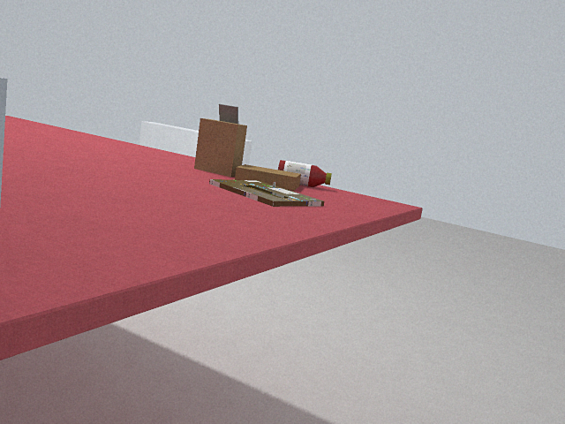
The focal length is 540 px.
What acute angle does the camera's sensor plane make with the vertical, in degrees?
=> 10 deg
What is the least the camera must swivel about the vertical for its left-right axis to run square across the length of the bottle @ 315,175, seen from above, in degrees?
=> 86 deg
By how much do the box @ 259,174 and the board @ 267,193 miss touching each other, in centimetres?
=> 1 centimetre
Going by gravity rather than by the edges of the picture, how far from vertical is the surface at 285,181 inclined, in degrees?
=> 0 deg
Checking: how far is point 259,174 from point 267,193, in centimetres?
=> 19 centimetres
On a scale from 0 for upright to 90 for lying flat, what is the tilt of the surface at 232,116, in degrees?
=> 17 deg
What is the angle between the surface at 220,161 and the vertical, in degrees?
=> 0 deg
